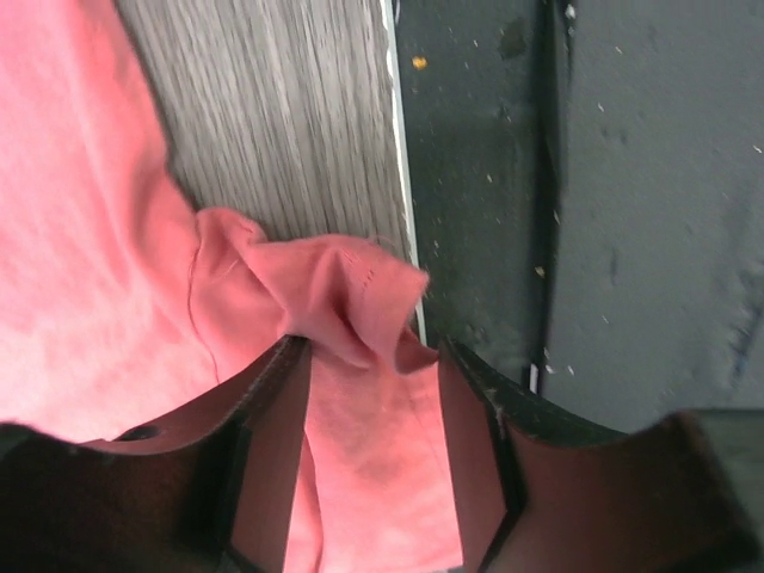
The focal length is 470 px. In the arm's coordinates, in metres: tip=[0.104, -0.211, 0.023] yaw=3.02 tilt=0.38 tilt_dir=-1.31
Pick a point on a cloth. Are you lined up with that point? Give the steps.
Cloth: pixel (139, 299)
Spot straight below the gripper: (372, 346)
Gap right in the picture ~ -0.082 m
Gap up in the picture ~ 0.007 m
Picture right, in the arm's axes = (cos(yaw), sin(yaw)) = (cos(3.02), sin(3.02)) = (-0.993, 0.121)
Picture up, in the arm's axes = (-sin(yaw), cos(yaw)) = (-0.121, -0.993)
Move = gap right * picture right + gap up * picture up = -0.082 * (-0.993, 0.121) + 0.007 * (-0.121, -0.993) = (0.081, -0.017) m
Target = tip + move = (0.104, -0.211) + (0.081, -0.017) = (0.185, -0.228) m
Distance to move = sqrt(0.081**2 + (-0.017)**2) = 0.083 m
Lined up (within 0.02 m)? 0.083 >= 0.02, so no
